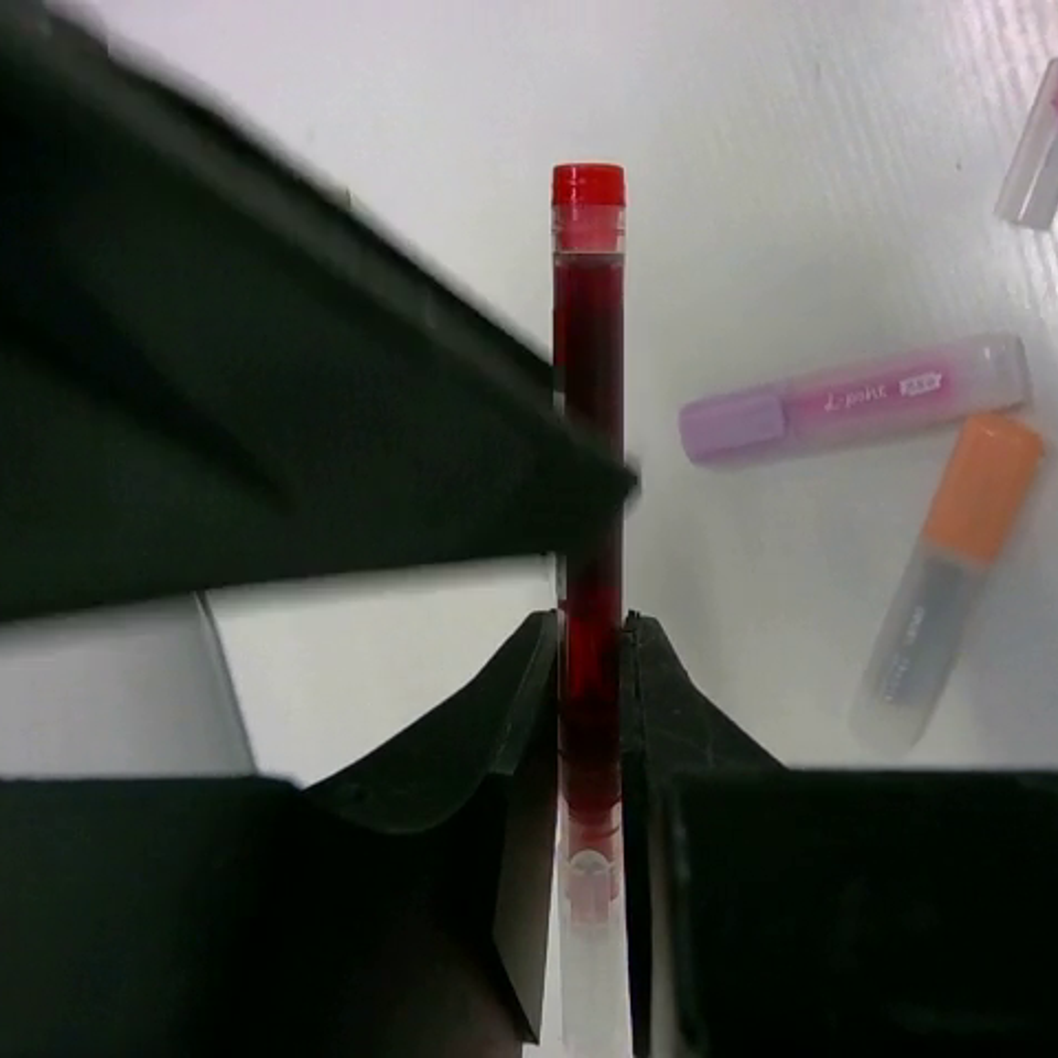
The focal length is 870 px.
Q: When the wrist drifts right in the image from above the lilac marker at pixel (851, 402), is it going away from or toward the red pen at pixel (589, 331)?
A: Away from
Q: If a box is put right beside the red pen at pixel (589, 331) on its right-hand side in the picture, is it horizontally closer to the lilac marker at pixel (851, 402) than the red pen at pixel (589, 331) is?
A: Yes
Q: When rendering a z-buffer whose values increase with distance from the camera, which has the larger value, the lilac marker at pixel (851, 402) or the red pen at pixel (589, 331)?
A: The lilac marker
